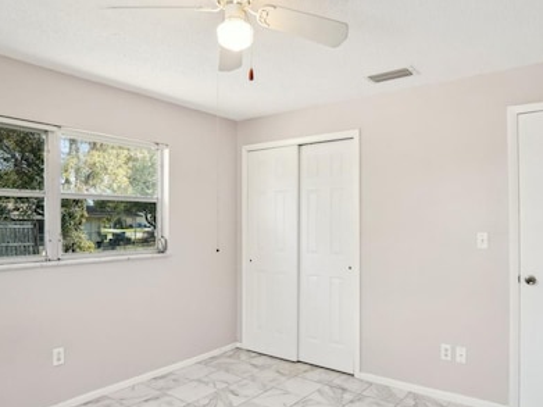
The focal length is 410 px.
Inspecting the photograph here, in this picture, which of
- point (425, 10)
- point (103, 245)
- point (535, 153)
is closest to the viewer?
point (425, 10)

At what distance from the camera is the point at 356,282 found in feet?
11.2

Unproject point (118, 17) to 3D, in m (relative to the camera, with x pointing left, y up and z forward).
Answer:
(0.79, 0.96, 2.19)

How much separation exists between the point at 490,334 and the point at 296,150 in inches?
87.6

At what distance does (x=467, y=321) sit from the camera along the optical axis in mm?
2854

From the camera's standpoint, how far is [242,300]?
13.9 feet

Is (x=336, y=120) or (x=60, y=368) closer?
(x=60, y=368)

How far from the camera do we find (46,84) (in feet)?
9.53

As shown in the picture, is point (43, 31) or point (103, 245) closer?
point (43, 31)

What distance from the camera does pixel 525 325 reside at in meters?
2.63

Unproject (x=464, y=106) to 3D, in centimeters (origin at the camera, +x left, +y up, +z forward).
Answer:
(-141, 70, 297)

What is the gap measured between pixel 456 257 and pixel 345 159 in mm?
1248

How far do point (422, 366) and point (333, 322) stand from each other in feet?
2.74

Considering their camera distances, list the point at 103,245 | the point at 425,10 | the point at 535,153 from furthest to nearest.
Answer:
the point at 103,245
the point at 535,153
the point at 425,10

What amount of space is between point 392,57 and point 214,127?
2.00 meters

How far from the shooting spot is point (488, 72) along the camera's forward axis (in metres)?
2.87

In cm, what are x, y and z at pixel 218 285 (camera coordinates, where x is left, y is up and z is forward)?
(53, -84, 409)

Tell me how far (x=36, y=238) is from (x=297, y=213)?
2.14 metres

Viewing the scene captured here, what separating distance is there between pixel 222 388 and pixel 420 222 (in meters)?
2.04

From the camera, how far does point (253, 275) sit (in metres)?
4.17

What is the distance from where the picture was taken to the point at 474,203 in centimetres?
288

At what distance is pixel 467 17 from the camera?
213 centimetres
